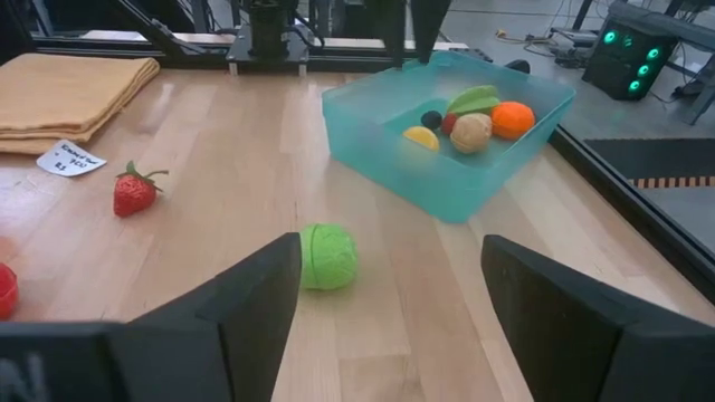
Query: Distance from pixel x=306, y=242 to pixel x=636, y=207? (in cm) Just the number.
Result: 31.4
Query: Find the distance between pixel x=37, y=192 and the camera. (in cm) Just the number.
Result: 32.2
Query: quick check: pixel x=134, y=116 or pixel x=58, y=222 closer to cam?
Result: pixel x=58, y=222
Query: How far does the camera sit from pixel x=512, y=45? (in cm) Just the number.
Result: 344.9
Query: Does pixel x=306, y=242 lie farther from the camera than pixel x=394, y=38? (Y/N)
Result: N
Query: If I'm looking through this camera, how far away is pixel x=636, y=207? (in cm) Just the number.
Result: 34.2
